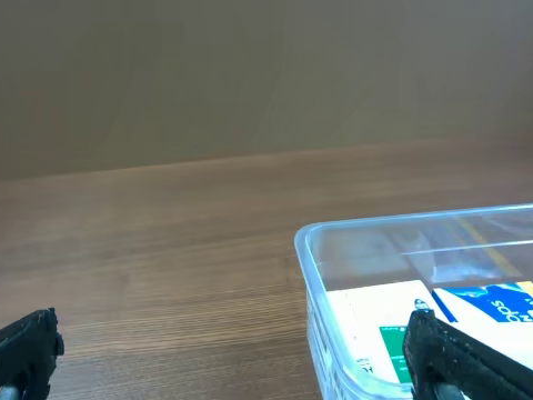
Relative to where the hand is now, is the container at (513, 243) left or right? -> Right
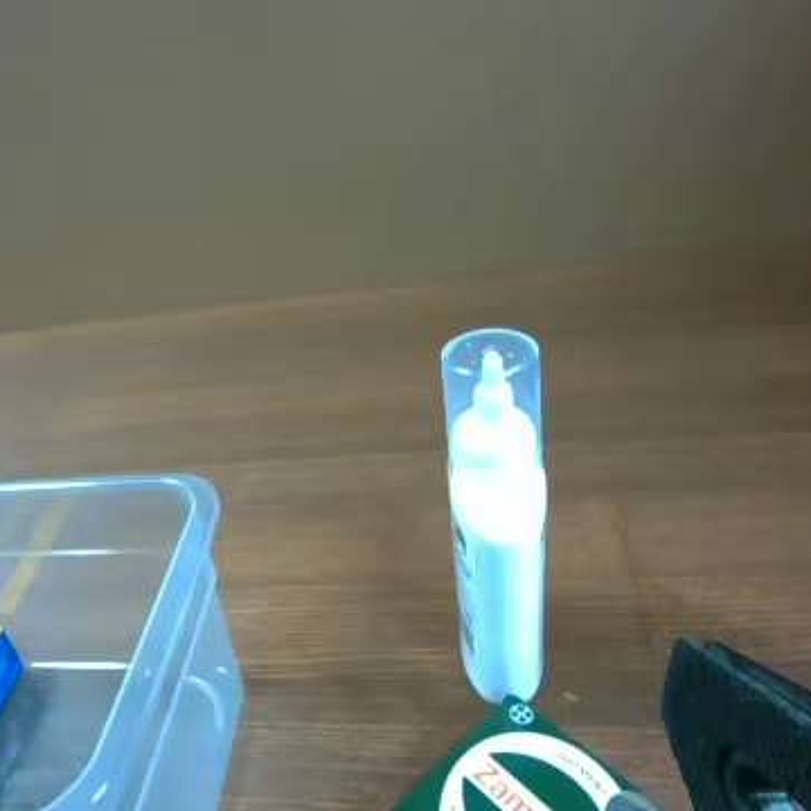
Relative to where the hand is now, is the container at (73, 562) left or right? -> Left
